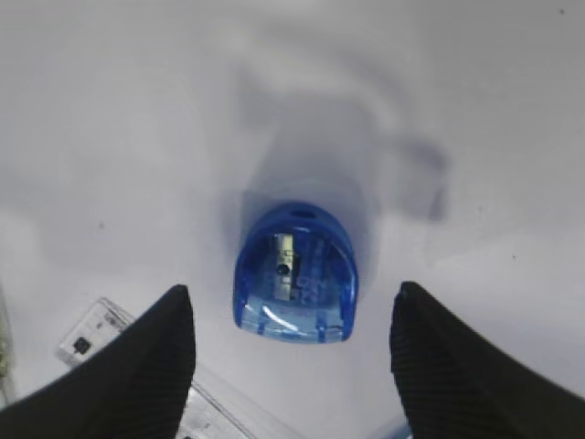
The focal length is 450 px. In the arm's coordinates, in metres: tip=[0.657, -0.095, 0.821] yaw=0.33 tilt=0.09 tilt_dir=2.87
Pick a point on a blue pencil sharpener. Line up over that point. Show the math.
Blue pencil sharpener: at (295, 274)
Spot straight below the gripper: (291, 277)
Offset right in the image ≈ 0.001 m
Offset up in the image ≈ 0.001 m
Image right, in the arm's axes = (cos(yaw), sin(yaw)) = (cos(0.33), sin(0.33)) = (0.946, 0.324)
Image up, in the arm's axes = (-sin(yaw), cos(yaw)) = (-0.324, 0.946)
Move = offset right * image right + offset up * image up = 0.001 * (0.946, 0.324) + 0.001 * (-0.324, 0.946) = (0.001, 0.001) m
Goal = tip + move = (0.657, -0.095) + (0.001, 0.001) = (0.658, -0.094) m
Distance to move = sqrt(0.001^2 + 0.001^2) = 0.001 m
Already lined up (within 0.02 m)? 0.001 < 0.02, so yes
